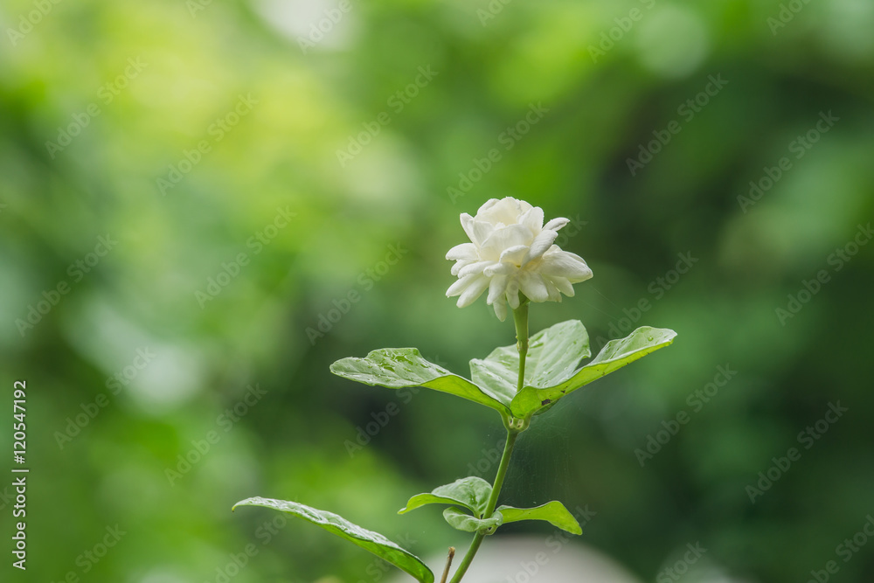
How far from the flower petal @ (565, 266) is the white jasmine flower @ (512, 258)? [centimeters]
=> approximately 1.6 cm
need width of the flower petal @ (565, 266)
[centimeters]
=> approximately 0.7 cm
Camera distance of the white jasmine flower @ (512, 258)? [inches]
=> approximately 11.8 in
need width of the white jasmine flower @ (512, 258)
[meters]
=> approximately 0.043 m
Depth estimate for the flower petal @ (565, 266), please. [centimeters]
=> approximately 30.1 cm
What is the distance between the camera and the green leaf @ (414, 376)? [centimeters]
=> approximately 29.8 cm
